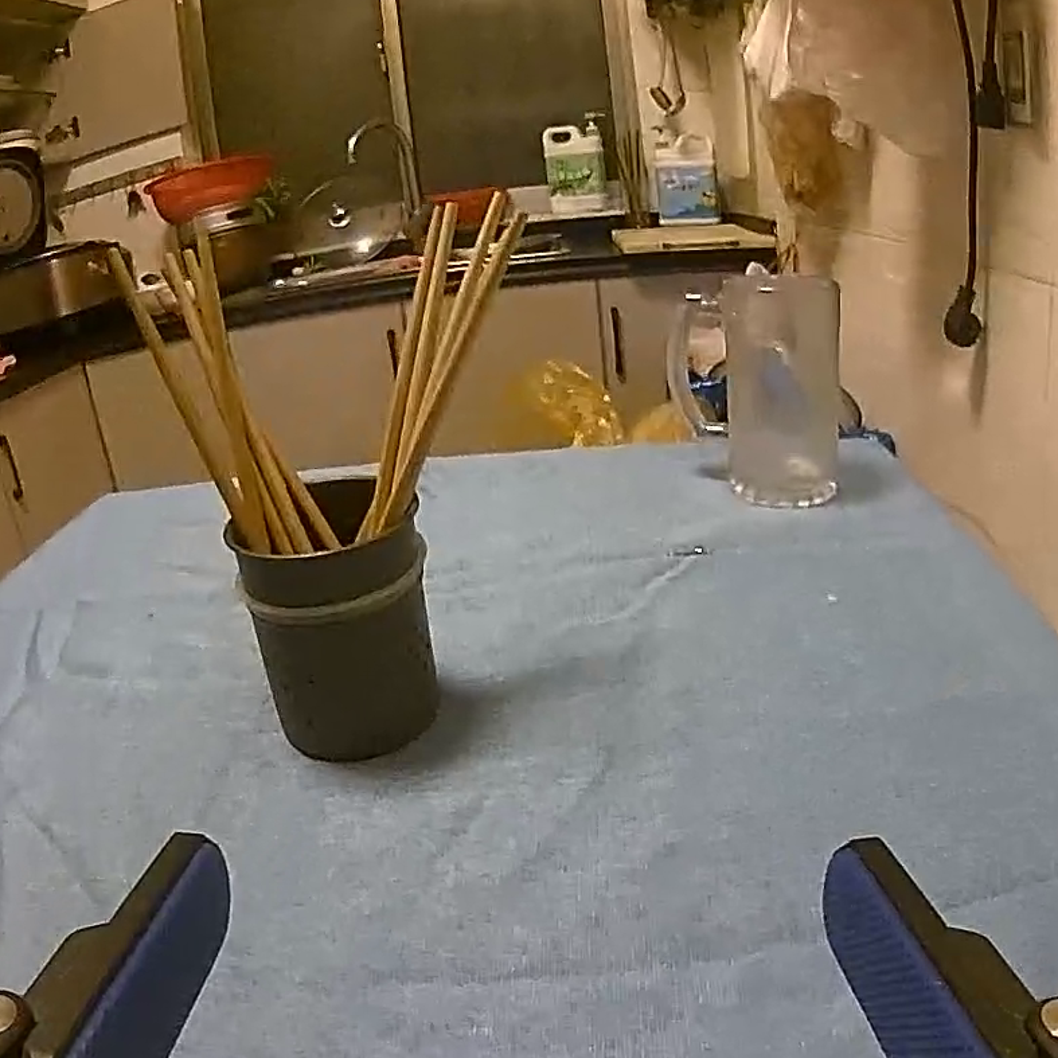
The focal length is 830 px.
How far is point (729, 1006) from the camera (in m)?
0.224
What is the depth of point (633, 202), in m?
1.776
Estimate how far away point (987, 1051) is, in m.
0.063
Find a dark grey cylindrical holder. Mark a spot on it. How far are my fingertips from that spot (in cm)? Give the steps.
Where the fingertips would meet: pixel (532, 842), depth ≈ 12.9 cm
Dark grey cylindrical holder: pixel (347, 656), depth ≈ 32.3 cm
Forward = object depth - fingertip depth = 32.3 - 12.9 = 19.4 cm
Right of the fingertips ≈ -7.2 cm
Down from the fingertips ≈ -2.0 cm
Distance = √(forward² + right² + down²) = √(19.4² + (-7.2)² + (-2.0)²) = 20.8 cm
